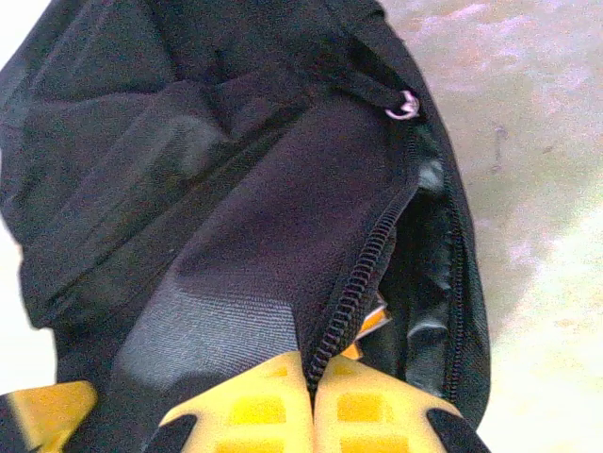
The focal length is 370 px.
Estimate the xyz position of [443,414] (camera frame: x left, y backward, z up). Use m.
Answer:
(-0.023, -0.061, -0.032)

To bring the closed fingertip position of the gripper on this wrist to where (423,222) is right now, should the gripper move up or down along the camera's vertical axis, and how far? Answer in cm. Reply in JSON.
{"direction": "up", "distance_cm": 3.9}

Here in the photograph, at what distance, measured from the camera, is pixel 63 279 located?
263mm

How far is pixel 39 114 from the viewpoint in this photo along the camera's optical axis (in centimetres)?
30.6

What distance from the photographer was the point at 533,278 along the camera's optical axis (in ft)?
0.59

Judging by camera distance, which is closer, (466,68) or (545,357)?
(545,357)

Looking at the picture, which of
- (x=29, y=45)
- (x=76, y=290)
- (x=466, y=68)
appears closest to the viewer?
(x=466, y=68)

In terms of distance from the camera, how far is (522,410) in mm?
177

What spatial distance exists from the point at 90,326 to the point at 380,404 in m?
0.27

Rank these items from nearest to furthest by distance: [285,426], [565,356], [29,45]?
[285,426] < [565,356] < [29,45]

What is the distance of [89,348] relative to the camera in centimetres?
26.2

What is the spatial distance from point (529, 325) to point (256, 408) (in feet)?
0.53

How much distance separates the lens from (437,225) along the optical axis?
184 mm

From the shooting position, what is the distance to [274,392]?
71 mm

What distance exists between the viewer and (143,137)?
237 millimetres

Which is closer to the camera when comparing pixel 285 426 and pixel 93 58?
pixel 285 426

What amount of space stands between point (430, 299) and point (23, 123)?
357 mm

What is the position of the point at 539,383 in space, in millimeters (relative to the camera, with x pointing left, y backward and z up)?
(-114, -175, -76)

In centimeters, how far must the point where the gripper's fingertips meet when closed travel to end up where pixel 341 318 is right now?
1.5

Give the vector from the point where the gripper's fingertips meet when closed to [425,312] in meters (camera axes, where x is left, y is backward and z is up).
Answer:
(-0.059, -0.092, -0.007)

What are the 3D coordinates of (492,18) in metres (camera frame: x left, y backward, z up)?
(-0.106, -0.205, 0.117)

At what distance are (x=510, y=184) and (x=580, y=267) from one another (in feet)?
0.17

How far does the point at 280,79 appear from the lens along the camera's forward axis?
0.24 metres

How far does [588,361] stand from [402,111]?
14.6 centimetres

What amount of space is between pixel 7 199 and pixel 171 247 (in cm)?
19.7

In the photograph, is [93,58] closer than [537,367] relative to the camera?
No

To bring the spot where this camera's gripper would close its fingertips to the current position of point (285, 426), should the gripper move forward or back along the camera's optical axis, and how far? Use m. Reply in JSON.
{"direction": "back", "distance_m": 0.032}
